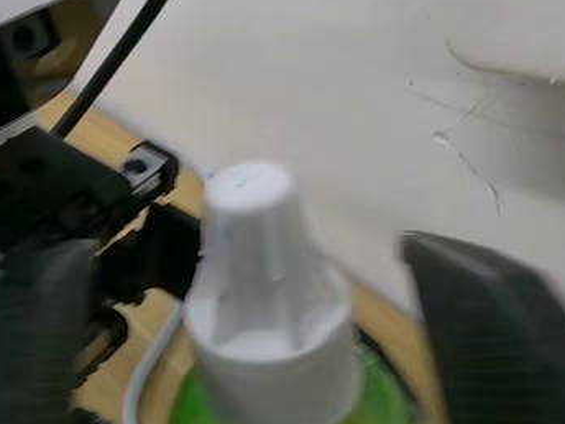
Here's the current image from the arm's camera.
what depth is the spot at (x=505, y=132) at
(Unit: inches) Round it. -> 10 in, roughly.
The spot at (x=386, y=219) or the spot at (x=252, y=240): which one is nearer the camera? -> The nearer one is the spot at (x=252, y=240).
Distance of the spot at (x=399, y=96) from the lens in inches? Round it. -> 11 in.
